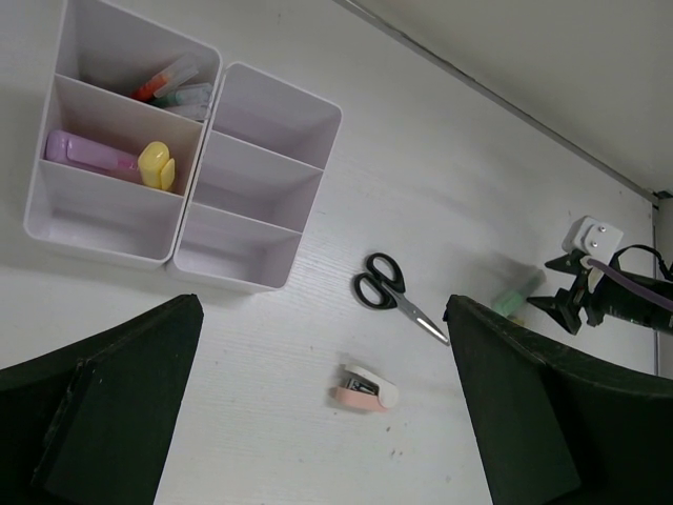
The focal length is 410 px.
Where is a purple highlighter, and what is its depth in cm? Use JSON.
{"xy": [68, 149], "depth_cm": 26.9}
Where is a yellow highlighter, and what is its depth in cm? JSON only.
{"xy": [155, 162], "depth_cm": 26.8}
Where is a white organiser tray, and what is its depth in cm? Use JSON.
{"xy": [271, 132], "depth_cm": 36.9}
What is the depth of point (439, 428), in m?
0.492
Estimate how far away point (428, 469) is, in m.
0.477
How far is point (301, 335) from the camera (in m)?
0.427
